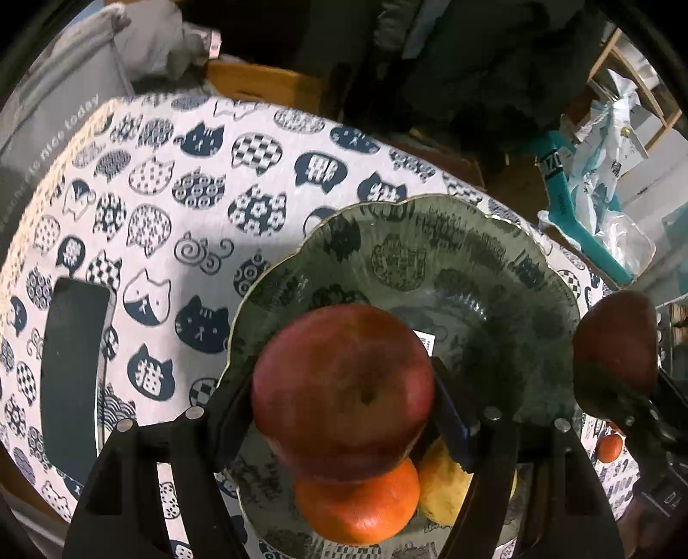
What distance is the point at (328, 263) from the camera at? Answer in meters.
Approximately 0.170 metres.
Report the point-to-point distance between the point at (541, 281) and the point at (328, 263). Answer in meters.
Approximately 0.160 metres.
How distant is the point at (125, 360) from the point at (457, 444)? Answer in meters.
Approximately 0.195 metres.
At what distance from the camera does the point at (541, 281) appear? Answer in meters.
Approximately 0.158 metres.
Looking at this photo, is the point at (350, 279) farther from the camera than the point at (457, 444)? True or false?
True.
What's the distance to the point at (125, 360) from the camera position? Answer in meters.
Approximately 0.130 metres.
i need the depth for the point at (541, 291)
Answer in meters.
Approximately 0.161 metres.
